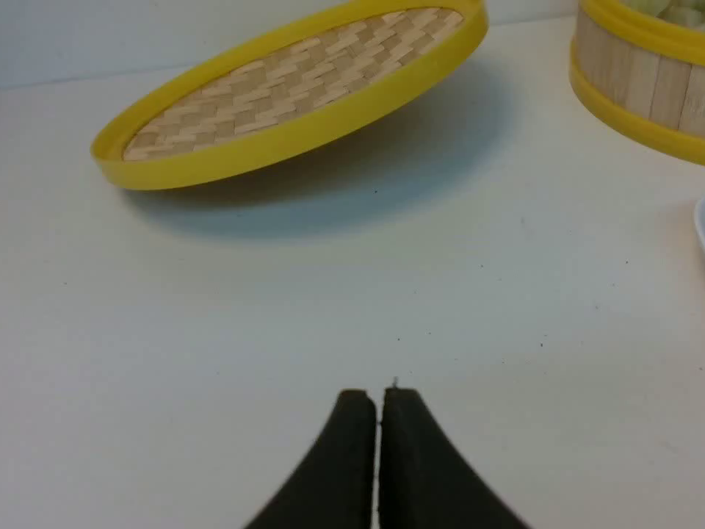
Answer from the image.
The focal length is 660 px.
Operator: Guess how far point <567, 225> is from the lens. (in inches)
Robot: 13.8 inches
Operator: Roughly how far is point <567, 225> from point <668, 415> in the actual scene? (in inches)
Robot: 4.8 inches
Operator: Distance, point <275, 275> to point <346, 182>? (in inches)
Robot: 3.4 inches
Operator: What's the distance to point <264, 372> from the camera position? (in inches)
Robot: 11.6 inches
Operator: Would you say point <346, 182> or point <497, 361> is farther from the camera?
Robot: point <346, 182>
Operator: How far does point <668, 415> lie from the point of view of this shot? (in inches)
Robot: 10.1 inches
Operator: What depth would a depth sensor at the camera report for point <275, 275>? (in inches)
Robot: 13.6 inches
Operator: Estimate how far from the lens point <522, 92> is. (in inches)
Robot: 18.4 inches
